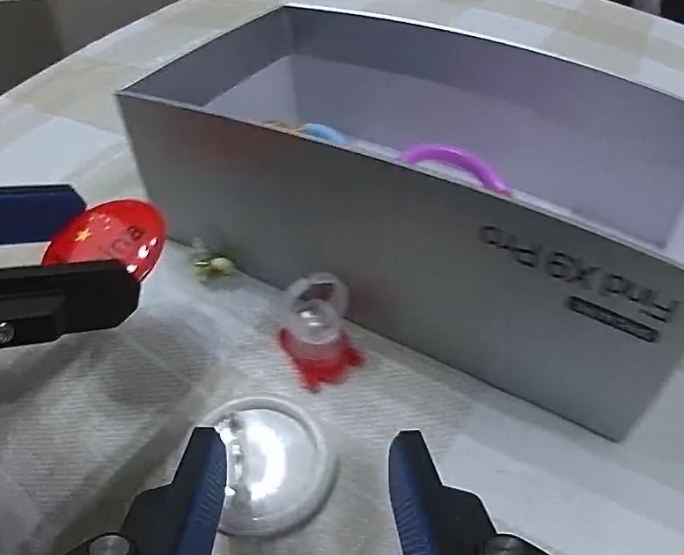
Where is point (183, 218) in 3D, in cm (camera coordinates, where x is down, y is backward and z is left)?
(-2.1, -18.8, 5.6)

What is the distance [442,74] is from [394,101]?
0.089ft

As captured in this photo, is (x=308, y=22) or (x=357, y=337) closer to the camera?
(x=357, y=337)

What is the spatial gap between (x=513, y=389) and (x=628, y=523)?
52 millimetres

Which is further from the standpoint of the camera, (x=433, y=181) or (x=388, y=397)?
(x=388, y=397)

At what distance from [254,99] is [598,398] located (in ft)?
0.58

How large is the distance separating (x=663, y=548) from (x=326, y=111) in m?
0.22

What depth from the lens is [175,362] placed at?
162 millimetres

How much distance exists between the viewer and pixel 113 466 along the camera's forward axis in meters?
0.14

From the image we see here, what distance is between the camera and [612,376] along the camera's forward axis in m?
0.12

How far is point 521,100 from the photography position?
0.624 feet

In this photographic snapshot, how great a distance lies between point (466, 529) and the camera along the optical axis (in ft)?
0.27

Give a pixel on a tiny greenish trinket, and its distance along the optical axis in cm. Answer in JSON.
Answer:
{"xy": [214, 245], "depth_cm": 18.9}

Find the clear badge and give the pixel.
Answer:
(268, 466)

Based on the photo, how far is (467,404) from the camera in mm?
150

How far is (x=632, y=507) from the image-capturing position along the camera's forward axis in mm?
123

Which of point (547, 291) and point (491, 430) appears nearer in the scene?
point (547, 291)

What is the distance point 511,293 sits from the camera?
0.13 metres

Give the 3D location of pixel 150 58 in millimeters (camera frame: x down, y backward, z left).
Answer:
(-157, -345, 133)
